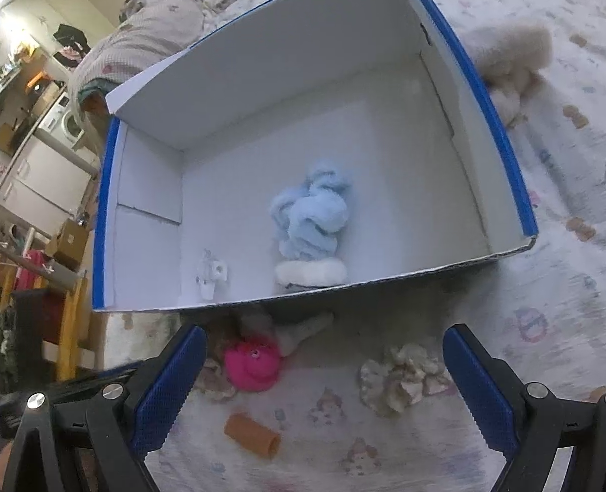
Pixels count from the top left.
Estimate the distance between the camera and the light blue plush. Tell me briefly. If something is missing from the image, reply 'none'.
It's roughly 21.9 centimeters from the lens.
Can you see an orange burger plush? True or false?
false
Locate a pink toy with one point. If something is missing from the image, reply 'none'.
251,363
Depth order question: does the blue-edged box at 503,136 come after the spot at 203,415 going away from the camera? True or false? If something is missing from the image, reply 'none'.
false
